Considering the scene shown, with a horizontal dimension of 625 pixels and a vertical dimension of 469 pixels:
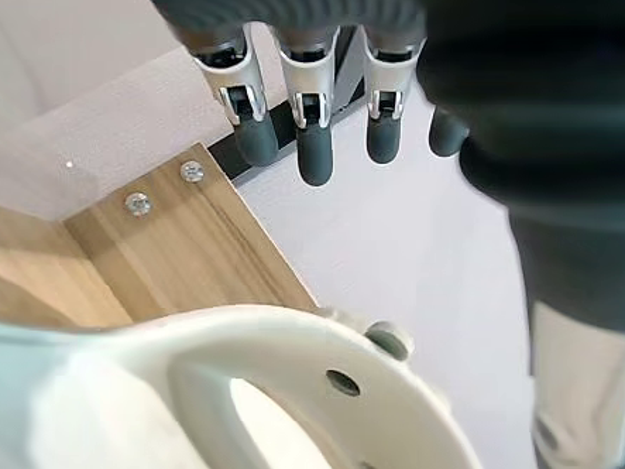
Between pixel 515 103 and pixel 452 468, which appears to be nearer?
pixel 515 103

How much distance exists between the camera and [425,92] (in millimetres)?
65

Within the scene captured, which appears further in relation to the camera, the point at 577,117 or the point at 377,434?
the point at 377,434

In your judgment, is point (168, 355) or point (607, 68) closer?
point (607, 68)

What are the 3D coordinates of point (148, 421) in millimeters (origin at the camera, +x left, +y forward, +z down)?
(26, 69, 29)

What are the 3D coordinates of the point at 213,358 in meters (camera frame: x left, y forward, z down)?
(0.017, 0.076, 0.022)

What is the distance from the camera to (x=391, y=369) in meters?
0.076

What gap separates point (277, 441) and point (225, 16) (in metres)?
0.081

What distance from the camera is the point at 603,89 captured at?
0.044 metres

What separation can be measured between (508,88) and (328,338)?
0.156 feet

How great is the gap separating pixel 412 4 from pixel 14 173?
0.193 metres

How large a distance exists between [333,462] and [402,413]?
23 millimetres

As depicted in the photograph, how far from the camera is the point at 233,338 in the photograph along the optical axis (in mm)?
73

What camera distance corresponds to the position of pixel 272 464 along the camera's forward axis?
88mm

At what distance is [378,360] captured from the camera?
76 millimetres

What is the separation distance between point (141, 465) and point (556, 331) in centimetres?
6.7

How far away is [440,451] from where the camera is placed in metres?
0.079

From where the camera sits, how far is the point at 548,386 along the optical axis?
0.243ft

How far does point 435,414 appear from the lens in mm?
78

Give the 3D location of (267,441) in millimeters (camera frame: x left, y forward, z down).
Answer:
(9, 88, 42)
